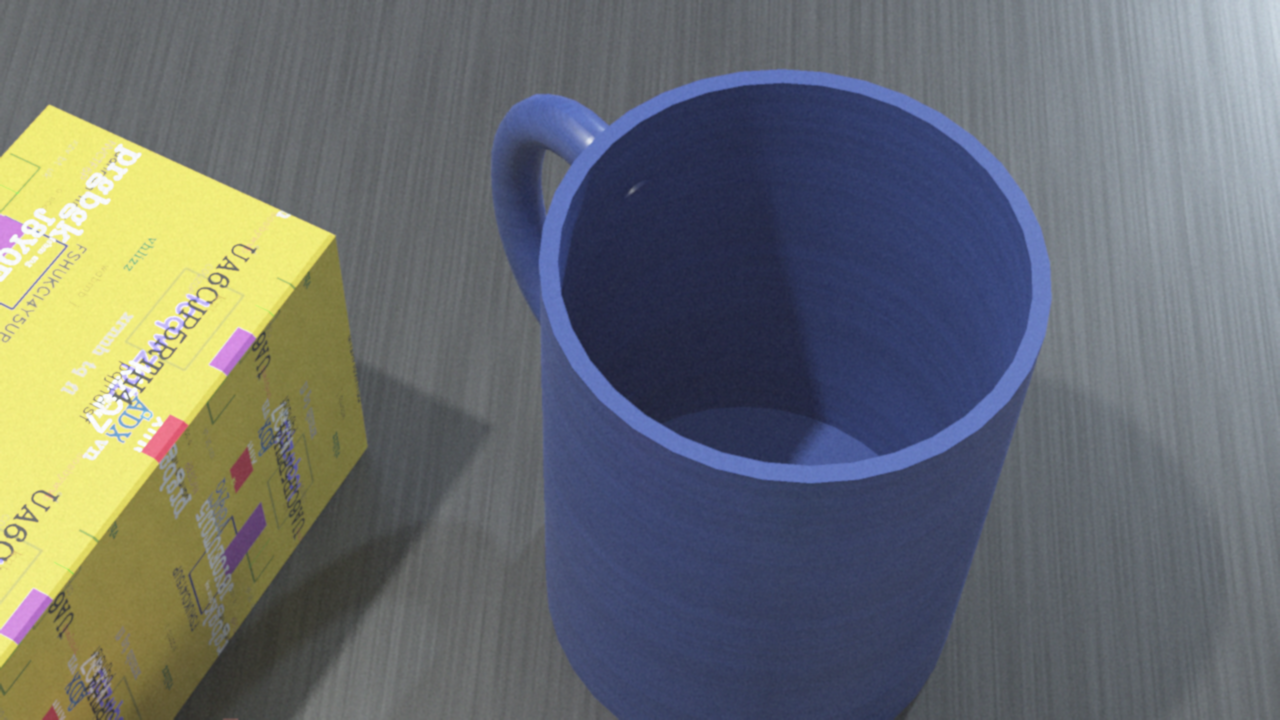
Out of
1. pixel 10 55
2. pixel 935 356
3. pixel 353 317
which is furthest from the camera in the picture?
pixel 10 55

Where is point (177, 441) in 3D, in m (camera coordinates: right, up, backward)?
(-0.078, -0.014, -0.359)

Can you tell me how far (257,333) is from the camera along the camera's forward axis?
1.216ft

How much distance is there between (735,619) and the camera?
1.172 ft

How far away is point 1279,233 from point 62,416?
0.28m

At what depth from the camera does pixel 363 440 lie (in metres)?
0.44

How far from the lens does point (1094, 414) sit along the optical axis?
453mm

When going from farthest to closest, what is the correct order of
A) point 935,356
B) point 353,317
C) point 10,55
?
point 10,55 > point 353,317 > point 935,356

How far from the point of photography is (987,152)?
0.35m

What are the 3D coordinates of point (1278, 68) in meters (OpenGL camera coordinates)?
(0.153, 0.070, -0.510)

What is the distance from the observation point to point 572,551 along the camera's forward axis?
1.239 feet

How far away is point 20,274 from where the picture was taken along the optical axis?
376mm

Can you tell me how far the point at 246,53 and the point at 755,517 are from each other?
0.754 ft

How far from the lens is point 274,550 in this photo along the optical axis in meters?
0.42

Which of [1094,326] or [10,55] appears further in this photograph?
[10,55]

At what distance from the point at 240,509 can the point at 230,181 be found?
0.11 metres

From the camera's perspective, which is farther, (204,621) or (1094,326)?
(1094,326)

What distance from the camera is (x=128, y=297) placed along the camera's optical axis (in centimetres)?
37.3

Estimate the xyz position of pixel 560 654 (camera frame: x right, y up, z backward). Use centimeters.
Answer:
(-1.6, -5.8, -41.9)

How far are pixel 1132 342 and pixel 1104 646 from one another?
7.5 cm

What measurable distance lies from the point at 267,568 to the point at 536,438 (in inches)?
2.49

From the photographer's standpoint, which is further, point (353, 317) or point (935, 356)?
point (353, 317)

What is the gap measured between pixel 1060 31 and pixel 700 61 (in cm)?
8.8
